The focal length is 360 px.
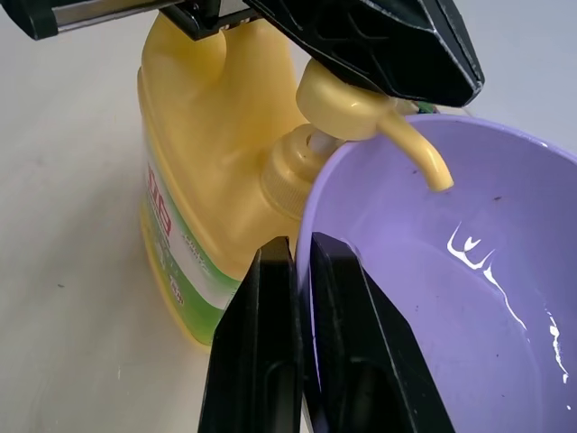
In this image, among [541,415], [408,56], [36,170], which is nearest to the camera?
[408,56]

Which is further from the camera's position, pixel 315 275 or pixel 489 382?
pixel 489 382

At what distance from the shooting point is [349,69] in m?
0.08

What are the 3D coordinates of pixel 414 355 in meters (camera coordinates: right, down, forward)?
(0.023, 0.024, 0.062)

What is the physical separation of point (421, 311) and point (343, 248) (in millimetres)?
69

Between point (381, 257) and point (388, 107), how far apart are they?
66 mm

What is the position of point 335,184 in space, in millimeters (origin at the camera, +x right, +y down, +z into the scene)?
(15, -9, 106)

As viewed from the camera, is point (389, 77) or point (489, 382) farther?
point (489, 382)

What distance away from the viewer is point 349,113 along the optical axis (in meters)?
0.09

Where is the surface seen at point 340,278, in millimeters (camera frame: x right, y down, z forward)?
(12, 13, 73)

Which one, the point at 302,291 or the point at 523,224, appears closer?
the point at 302,291

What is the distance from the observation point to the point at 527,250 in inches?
5.42

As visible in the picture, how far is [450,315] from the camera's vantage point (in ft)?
0.44

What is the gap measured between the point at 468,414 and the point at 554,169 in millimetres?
87

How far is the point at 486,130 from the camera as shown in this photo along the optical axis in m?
0.12

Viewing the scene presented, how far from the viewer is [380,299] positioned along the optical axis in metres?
0.07

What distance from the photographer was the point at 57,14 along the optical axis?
0.07 metres

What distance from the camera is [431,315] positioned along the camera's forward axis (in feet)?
0.43

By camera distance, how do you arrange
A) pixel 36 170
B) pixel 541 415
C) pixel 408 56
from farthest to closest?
pixel 36 170
pixel 541 415
pixel 408 56

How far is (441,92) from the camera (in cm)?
7.6

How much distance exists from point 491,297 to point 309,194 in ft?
0.33

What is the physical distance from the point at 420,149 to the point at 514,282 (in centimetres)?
9.4

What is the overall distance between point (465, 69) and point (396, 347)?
56mm
